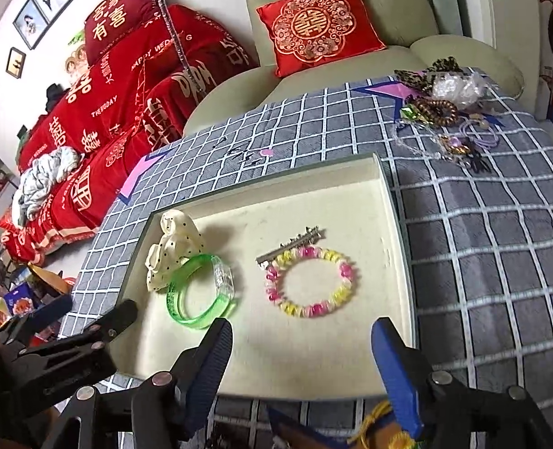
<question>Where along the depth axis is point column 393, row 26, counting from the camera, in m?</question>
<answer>around 0.793 metres</answer>
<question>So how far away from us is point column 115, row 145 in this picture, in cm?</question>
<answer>around 123.2 centimetres</answer>
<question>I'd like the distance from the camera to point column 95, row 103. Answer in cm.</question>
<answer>around 149.9 centimetres</answer>
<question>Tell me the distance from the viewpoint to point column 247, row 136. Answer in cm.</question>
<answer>around 44.5 centimetres</answer>
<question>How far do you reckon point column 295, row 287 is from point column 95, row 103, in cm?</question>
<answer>around 201.7 centimetres</answer>
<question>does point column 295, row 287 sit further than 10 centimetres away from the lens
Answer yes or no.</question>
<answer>yes</answer>
